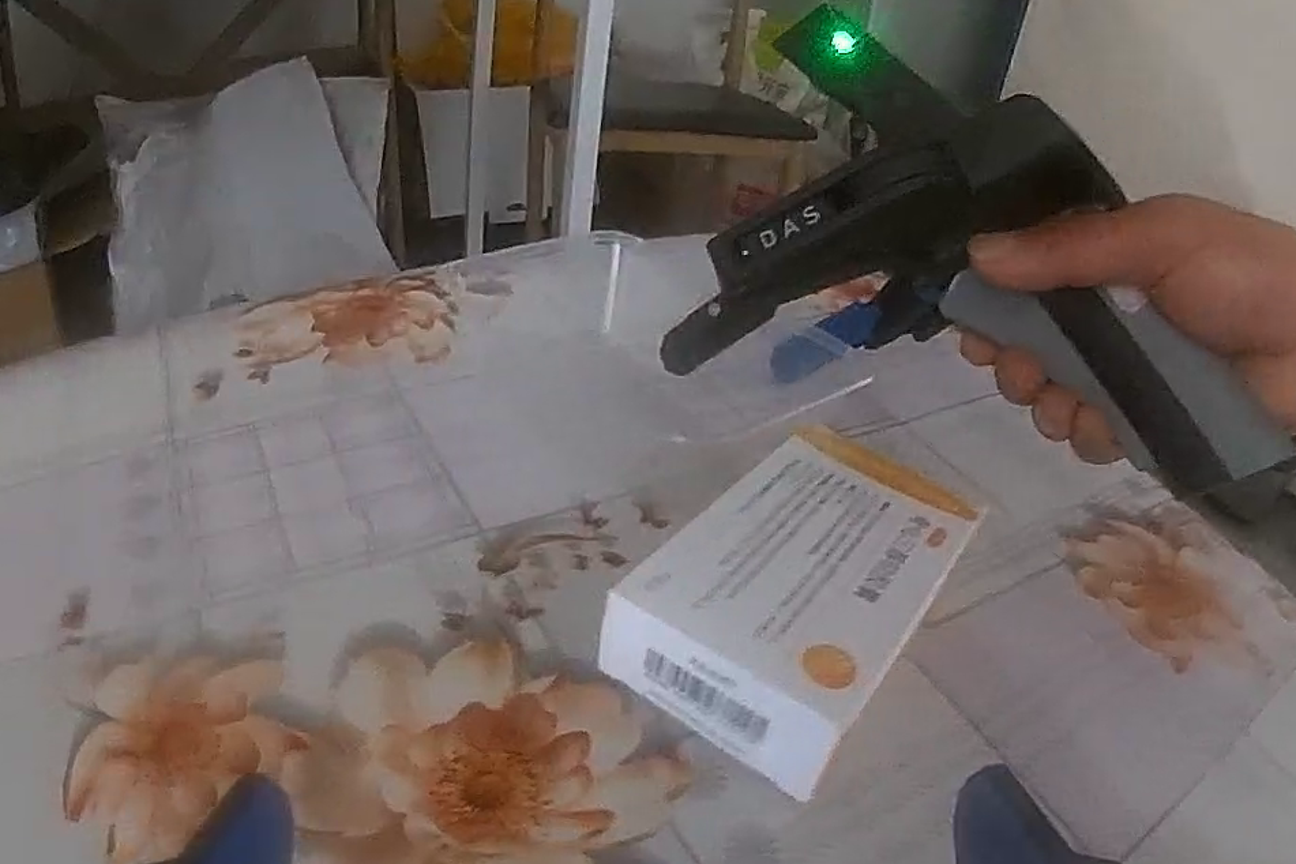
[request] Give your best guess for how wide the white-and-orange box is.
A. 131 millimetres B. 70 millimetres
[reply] B.
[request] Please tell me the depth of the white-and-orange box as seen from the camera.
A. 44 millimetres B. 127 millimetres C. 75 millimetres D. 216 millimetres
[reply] D.
